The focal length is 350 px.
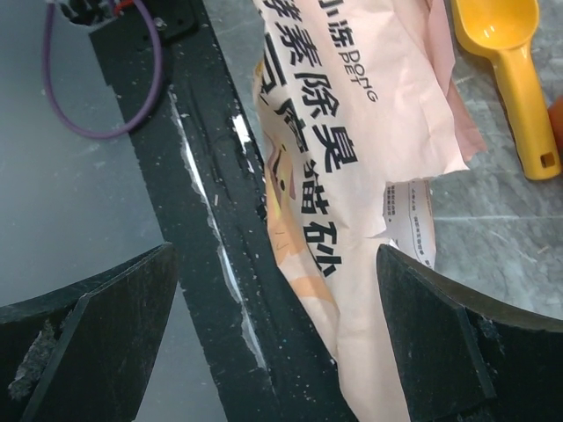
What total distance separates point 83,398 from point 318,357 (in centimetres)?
26.3

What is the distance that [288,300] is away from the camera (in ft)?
1.063

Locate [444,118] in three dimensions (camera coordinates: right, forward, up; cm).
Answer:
(9.3, 20.4, 5.4)

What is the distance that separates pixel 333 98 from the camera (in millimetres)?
178

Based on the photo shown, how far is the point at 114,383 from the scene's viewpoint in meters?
0.096

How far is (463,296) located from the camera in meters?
0.089

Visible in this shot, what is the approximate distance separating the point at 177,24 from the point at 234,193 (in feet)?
0.616

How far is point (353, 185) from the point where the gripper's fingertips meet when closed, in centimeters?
5.2

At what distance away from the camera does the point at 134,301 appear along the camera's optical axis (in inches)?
4.24

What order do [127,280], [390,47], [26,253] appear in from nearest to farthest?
1. [127,280]
2. [390,47]
3. [26,253]

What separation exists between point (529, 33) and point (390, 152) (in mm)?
196

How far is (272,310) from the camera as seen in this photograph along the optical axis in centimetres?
32.5

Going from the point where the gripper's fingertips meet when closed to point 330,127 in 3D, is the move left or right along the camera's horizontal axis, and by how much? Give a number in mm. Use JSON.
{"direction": "right", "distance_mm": 26}

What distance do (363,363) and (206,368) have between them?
0.679ft

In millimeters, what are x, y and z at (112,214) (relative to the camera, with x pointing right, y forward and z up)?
(-180, 352, -5)

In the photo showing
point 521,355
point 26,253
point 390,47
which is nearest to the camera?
point 521,355

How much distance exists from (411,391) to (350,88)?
14.9 cm

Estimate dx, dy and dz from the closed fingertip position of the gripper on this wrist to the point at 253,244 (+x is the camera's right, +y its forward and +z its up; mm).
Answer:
(-27, 182, -16)

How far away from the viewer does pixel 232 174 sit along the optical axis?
340 millimetres

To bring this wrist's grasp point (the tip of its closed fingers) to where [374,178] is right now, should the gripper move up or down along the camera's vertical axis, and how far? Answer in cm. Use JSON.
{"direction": "up", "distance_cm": 3.5}

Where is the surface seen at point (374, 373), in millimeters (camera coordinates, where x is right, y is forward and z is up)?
(43, 171, -82)

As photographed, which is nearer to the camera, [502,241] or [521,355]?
[521,355]

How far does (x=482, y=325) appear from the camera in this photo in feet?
0.224

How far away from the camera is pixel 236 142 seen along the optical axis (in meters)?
0.343

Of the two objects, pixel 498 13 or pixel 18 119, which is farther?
pixel 18 119

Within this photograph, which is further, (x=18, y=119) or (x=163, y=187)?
(x=18, y=119)

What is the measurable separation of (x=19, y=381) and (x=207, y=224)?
0.902 feet
